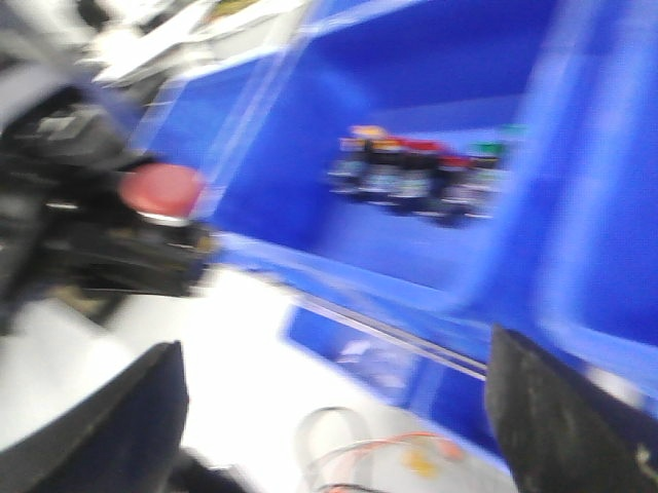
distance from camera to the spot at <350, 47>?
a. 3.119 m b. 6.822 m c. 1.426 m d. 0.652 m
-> d
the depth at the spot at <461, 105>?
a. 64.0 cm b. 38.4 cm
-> a
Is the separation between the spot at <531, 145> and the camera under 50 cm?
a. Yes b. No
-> a
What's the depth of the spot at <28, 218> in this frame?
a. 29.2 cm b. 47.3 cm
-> a
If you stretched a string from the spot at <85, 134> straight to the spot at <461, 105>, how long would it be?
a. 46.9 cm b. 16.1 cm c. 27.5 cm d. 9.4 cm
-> a
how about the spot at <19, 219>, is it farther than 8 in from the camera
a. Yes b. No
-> a
